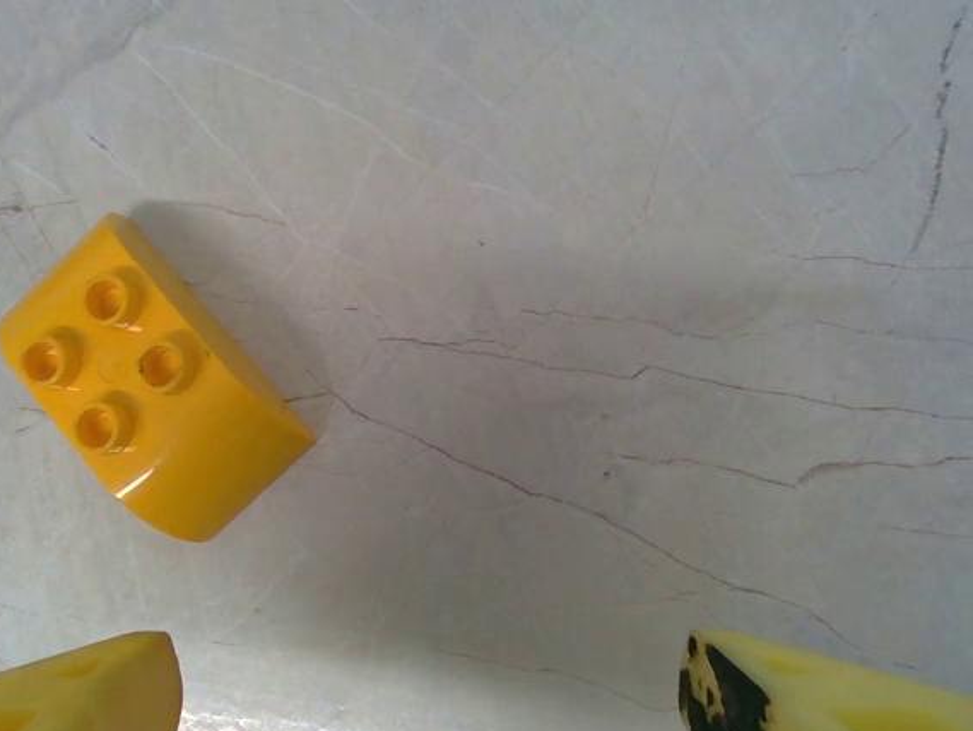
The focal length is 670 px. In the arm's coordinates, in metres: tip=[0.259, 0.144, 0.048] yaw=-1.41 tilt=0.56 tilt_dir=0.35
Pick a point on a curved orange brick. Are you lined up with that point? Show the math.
Curved orange brick: pixel (153, 403)
Spot straight below the gripper: (450, 611)
Gap right in the picture ≈ -0.050 m
Gap up in the picture ≈ 0.040 m
Picture right, in the arm's axes = (cos(yaw), sin(yaw)) = (cos(-1.41), sin(-1.41)) = (0.160, -0.987)
Picture up, in the arm's axes = (-sin(yaw), cos(yaw)) = (0.987, 0.160)
Move = gap right * picture right + gap up * picture up = -0.050 * (0.160, -0.987) + 0.040 * (0.987, 0.160) = (0.031, 0.056) m
New position = tip + move = (0.259, 0.144) + (0.031, 0.056) = (0.290, 0.200) m
Length of the move = sqrt(0.031^2 + 0.056^2) = 0.064 m
Lined up (within 0.02 m)? 0.064 >= 0.02, so no
